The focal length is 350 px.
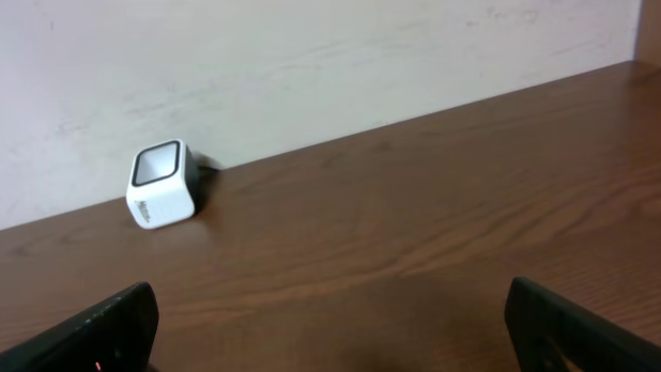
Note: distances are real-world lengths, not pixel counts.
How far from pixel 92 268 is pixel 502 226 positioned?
0.508 metres

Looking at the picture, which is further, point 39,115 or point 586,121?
point 39,115

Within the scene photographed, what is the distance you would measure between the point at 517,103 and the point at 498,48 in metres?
0.091

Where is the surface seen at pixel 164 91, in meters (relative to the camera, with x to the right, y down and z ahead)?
(-0.262, -0.149, 0.542)

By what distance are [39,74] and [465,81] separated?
2.186 ft

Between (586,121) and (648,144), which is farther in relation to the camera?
(586,121)

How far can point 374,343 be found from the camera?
265 millimetres

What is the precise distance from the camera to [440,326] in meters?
0.262

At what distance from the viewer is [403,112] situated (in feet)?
1.928

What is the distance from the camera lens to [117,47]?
0.506 metres

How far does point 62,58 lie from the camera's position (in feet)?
1.668

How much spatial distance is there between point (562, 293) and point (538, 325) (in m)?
0.222

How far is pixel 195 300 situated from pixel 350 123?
36.9 centimetres

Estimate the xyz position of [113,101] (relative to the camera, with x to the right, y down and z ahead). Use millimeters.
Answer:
(-344, -135, 544)

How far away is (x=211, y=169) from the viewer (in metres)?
0.616

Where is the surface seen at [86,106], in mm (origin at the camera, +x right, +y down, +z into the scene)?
(-390, -127, 545)

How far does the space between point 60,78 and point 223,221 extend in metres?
0.345

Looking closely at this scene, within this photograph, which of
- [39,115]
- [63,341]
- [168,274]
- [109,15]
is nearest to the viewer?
[63,341]

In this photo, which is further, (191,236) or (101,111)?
(101,111)

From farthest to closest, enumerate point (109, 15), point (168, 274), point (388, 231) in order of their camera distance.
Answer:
point (109, 15) → point (168, 274) → point (388, 231)

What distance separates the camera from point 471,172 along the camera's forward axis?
42.0 centimetres

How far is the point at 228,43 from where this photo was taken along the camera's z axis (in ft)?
1.684

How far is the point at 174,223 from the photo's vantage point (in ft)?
1.644
